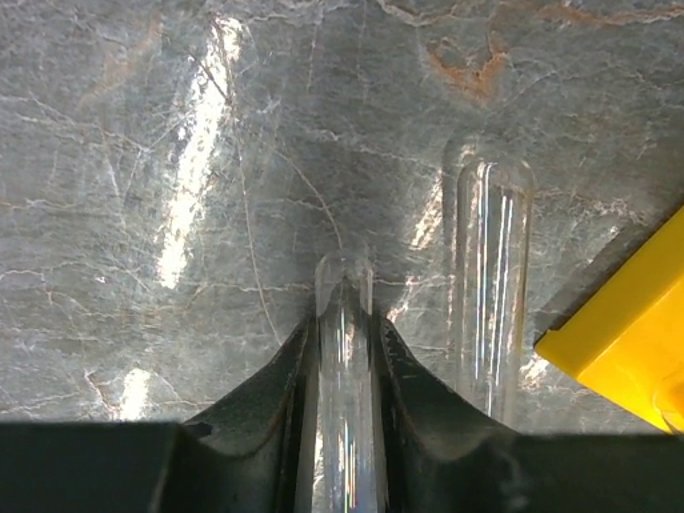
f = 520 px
**Question:** Please report the distance between the lens and the spot at x=347, y=105.
**Answer:** About 12.3 cm.

**Question:** How far off is the spot at x=39, y=101 from the spot at x=227, y=275?
**Answer:** About 6.0 cm.

**Question:** Which has the lower depth value, the spot at x=418, y=171 or the spot at x=243, y=393?
**Answer:** The spot at x=243, y=393.

**Question:** At what distance from the camera does the spot at x=227, y=275 appear?
**Answer:** About 14.2 cm.

**Question:** Depth of the spot at x=423, y=183 from the viewer?
**Answer:** About 13.2 cm.

